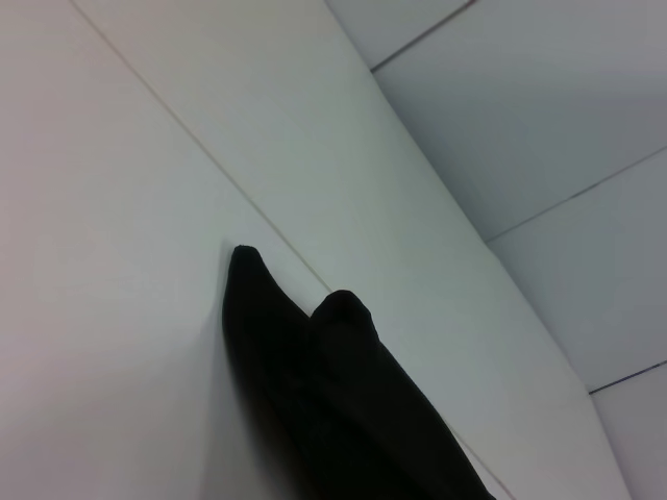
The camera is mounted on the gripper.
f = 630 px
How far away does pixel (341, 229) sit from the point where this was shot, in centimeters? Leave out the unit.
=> 47.7
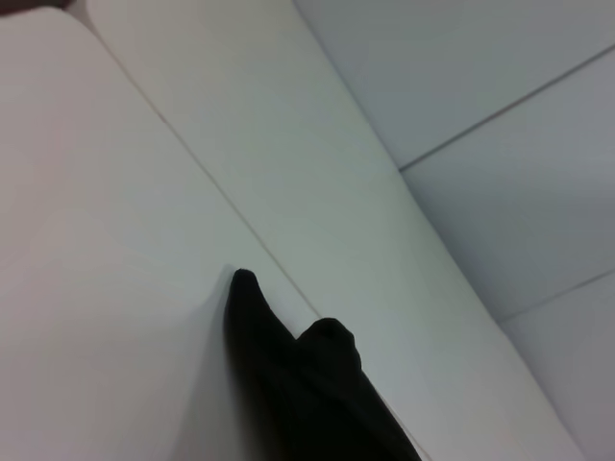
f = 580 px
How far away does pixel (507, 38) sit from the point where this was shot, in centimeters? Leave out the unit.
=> 87.0
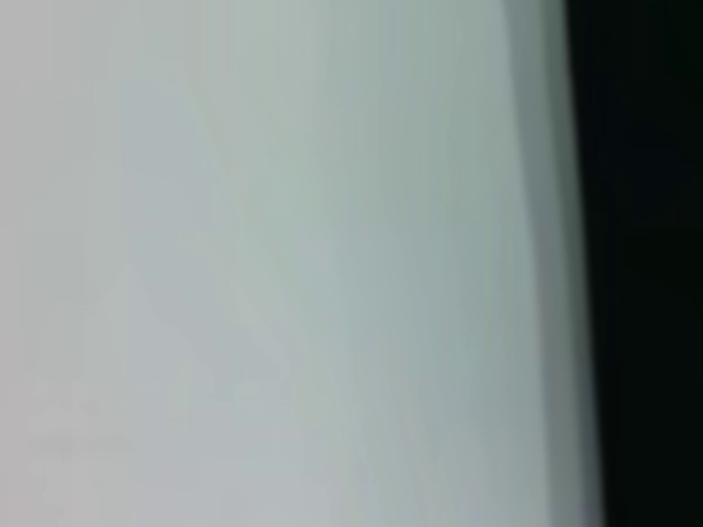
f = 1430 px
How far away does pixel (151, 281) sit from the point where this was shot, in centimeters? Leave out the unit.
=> 18.7
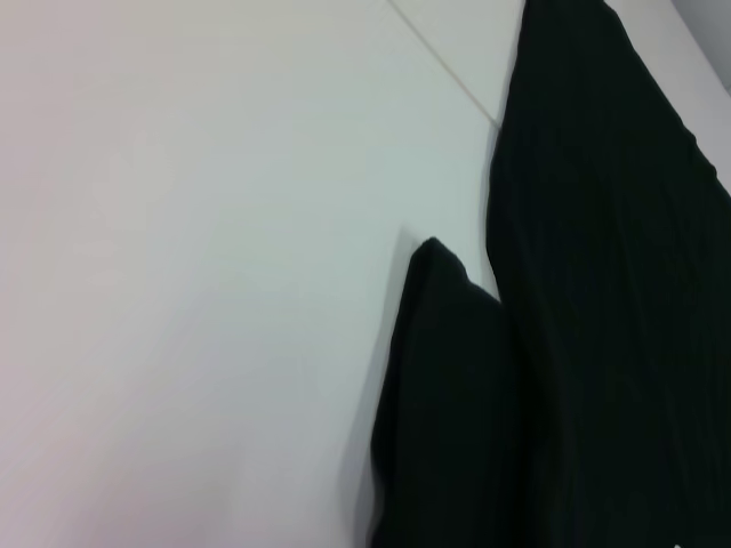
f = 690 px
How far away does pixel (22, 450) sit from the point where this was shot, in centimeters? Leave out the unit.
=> 13.8
